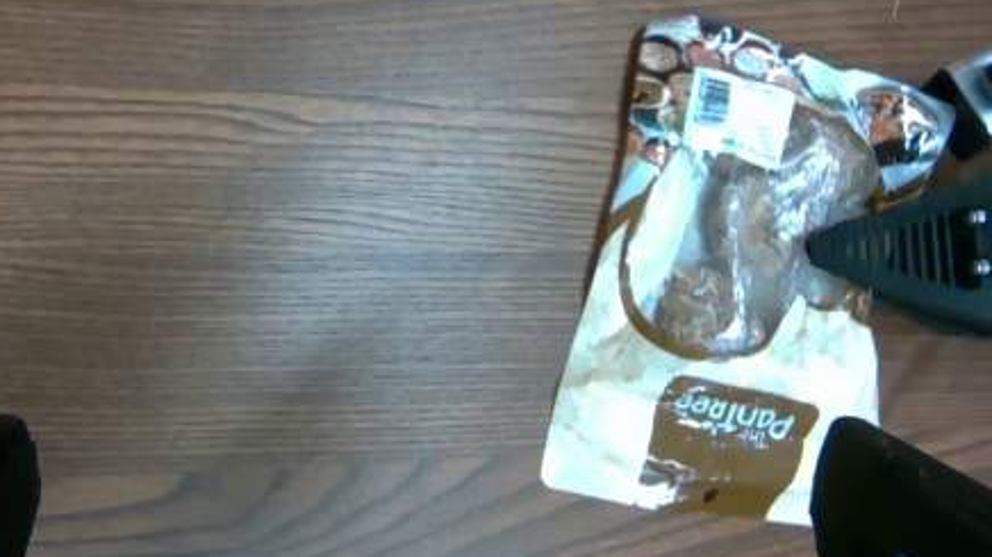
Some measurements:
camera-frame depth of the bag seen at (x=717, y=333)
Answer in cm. roughly 34.6cm
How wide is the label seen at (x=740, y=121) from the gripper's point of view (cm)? roughly 5.1cm
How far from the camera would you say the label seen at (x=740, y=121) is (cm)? roughly 35.4cm
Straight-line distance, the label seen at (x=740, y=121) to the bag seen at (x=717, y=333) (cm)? roughly 10.1cm
